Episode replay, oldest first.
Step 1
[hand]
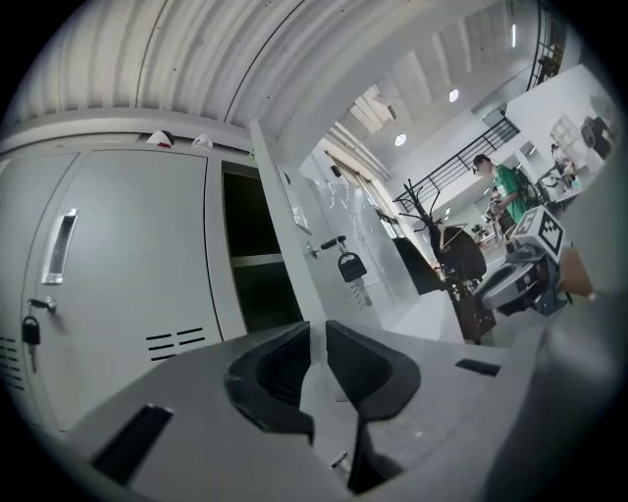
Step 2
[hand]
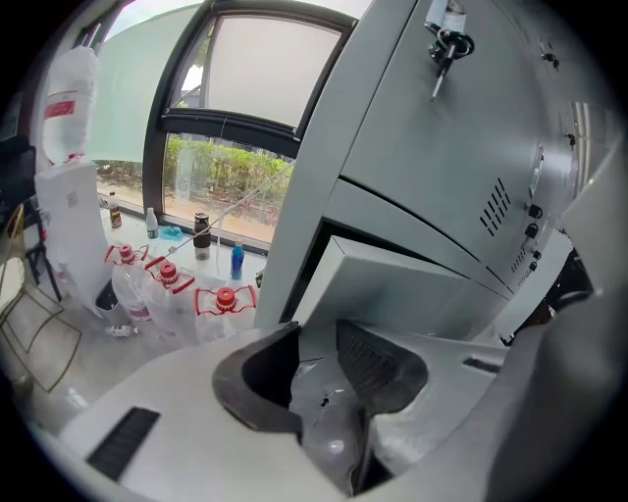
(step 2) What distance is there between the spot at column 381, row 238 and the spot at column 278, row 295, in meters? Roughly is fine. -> The real-world distance between the spot at column 381, row 238 and the spot at column 278, row 295 is approximately 0.11 metres.
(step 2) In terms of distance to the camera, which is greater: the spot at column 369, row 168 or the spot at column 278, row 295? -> When the spot at column 369, row 168 and the spot at column 278, row 295 are compared by camera distance, the farther is the spot at column 278, row 295.
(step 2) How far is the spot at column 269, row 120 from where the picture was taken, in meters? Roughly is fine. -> The camera's distance to the spot at column 269, row 120 comes out to 0.57 metres.
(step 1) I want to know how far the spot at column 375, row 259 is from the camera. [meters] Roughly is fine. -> The spot at column 375, row 259 appears at a camera distance of 0.57 metres.
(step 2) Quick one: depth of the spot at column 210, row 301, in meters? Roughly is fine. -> The distance between the lens and the spot at column 210, row 301 is 0.46 metres.
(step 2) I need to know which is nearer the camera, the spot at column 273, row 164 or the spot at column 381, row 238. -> Of the spot at column 273, row 164 and the spot at column 381, row 238, the shallower in depth is the spot at column 381, row 238.
